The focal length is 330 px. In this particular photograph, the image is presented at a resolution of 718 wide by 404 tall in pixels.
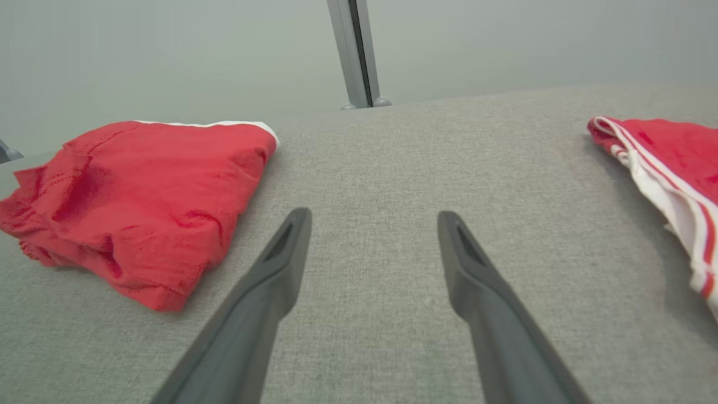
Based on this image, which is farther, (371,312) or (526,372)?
(371,312)

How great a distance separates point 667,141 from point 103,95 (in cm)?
95.4

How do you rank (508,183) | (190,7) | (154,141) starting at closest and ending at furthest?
1. (508,183)
2. (154,141)
3. (190,7)

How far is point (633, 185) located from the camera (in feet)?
0.64

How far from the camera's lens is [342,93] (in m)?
0.66

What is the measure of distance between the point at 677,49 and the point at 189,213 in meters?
0.78

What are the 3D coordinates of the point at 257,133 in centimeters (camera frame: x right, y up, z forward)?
(-8.4, 5.7, 27.4)

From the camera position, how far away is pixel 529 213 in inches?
7.58

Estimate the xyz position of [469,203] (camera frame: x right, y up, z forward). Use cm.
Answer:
(7.1, -0.1, 20.8)

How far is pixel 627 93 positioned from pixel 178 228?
1.328 ft

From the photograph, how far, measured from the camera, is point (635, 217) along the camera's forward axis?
17.6 centimetres

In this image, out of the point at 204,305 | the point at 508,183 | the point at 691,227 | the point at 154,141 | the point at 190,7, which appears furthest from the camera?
the point at 190,7

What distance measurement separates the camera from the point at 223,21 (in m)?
0.60

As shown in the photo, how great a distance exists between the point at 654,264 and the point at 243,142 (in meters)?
0.27

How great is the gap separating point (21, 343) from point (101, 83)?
0.71 m

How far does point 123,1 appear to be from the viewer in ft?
1.94

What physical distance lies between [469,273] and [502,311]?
0.041 ft

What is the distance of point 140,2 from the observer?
0.59 meters

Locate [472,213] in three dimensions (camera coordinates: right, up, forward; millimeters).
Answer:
(71, -7, 202)

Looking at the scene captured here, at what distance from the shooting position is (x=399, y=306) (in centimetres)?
16.3

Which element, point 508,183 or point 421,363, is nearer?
point 421,363

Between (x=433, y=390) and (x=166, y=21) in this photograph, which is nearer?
(x=433, y=390)

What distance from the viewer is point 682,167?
175mm
